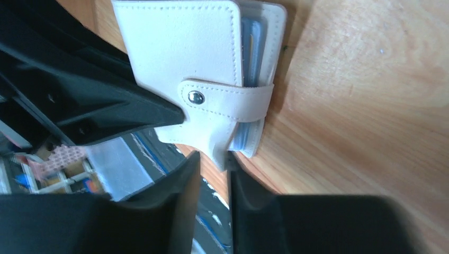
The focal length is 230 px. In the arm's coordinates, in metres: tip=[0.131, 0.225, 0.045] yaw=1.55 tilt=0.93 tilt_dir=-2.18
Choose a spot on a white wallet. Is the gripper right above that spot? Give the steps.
White wallet: pixel (203, 44)
Where the gripper would land: (213, 155)
Gap right in the picture ≈ 0.009 m (as if seen from straight overhead; perspective puts the point's pixel left of the landing spot)
Gap up in the picture ≈ 0.069 m
Picture right, in the arm's axes = (cos(yaw), sin(yaw)) = (cos(1.55), sin(1.55)) = (0.021, 1.000)
Picture up, in the arm's axes = (-sin(yaw), cos(yaw)) = (-1.000, 0.021)
Move = gap right × picture right + gap up × picture up = 0.009 × (0.021, 1.000) + 0.069 × (-1.000, 0.021) = (-0.069, 0.010) m
Goal = tip + move = (0.131, 0.225) + (-0.069, 0.010) = (0.062, 0.235) m
Length of the move = √((-0.069)² + 0.010²) = 0.070 m
Lined up (within 0.02 m)? 0.070 ≥ 0.02, so no
